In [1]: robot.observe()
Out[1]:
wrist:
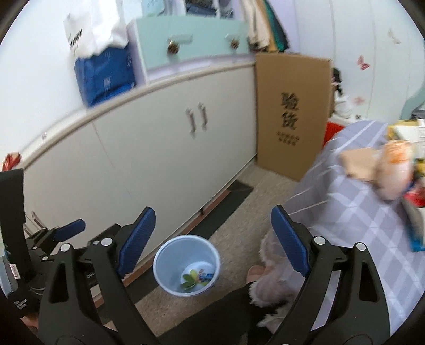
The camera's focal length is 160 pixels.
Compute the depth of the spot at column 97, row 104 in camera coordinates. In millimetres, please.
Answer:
about 463 mm
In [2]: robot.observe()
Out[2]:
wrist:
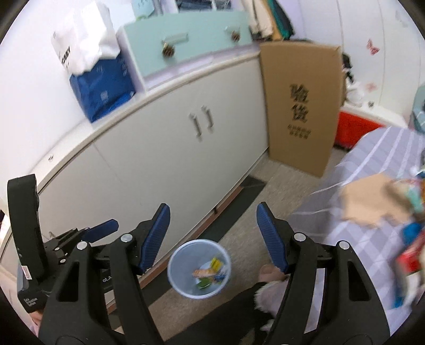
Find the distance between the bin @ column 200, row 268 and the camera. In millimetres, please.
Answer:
about 696 mm
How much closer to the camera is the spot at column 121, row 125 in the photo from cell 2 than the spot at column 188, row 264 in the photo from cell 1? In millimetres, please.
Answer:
256 mm
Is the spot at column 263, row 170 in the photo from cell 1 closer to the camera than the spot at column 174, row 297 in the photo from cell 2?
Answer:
nope
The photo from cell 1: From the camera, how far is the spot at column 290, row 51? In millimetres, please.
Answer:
about 1074 mm
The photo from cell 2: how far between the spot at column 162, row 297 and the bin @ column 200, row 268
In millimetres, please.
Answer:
about 284 mm
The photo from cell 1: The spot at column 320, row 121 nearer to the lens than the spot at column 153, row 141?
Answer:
nope
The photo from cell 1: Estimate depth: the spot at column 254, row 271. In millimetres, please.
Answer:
about 598 mm
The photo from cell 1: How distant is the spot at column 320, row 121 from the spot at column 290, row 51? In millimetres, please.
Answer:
about 814 mm
